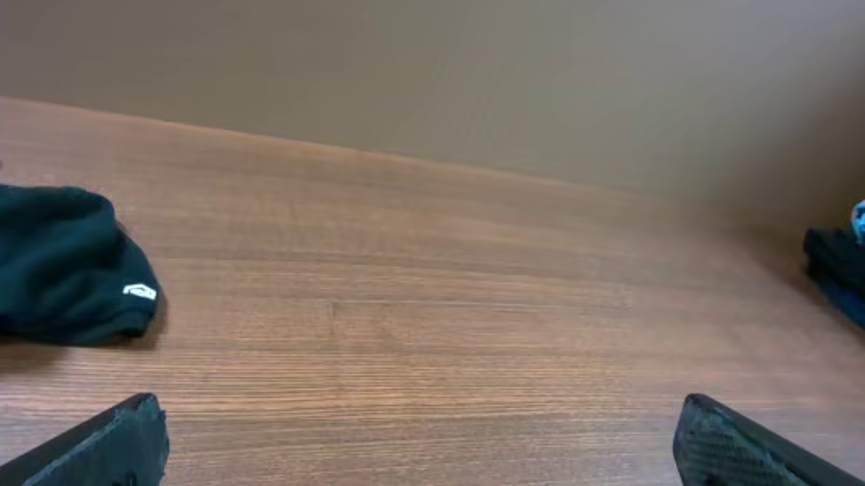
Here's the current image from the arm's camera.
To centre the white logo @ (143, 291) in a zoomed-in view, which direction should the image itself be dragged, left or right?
Right.
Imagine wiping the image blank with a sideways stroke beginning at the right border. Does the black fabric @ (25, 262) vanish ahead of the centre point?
No.
